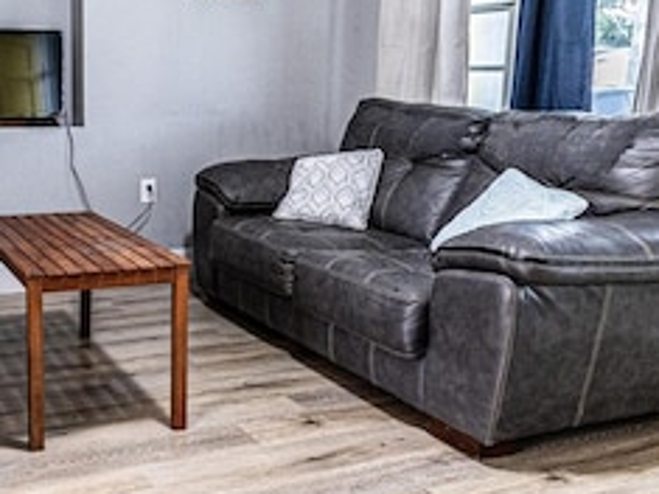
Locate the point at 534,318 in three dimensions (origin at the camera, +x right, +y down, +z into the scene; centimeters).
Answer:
(49, 18, 230)

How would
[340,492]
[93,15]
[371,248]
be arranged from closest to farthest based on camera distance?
[340,492] < [371,248] < [93,15]

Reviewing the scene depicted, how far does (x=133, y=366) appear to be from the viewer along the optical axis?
294 cm

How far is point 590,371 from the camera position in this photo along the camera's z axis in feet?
8.18

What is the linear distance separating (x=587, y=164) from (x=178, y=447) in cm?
173

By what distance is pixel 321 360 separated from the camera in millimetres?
3185

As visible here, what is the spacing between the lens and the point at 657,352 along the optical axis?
2.63 metres

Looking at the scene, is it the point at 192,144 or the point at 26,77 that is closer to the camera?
the point at 26,77

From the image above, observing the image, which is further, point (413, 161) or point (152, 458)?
point (413, 161)

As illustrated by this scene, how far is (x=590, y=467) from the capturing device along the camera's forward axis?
2.52 m

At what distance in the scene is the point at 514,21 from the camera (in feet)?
13.1

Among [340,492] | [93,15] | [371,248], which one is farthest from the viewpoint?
[93,15]

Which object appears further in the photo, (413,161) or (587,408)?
(413,161)

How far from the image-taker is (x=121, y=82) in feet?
12.9

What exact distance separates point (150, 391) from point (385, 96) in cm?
225

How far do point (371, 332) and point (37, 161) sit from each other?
6.66ft

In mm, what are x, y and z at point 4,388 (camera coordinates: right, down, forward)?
(-1131, 503, 2609)

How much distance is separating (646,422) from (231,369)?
1323 mm

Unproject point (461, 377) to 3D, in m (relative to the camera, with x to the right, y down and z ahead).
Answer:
(0.33, 0.36, 2.41)

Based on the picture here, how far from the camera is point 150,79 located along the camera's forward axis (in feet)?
13.2

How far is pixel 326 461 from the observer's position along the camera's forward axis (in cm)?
235

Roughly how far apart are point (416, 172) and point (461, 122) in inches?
11.0

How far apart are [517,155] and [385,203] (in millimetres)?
566
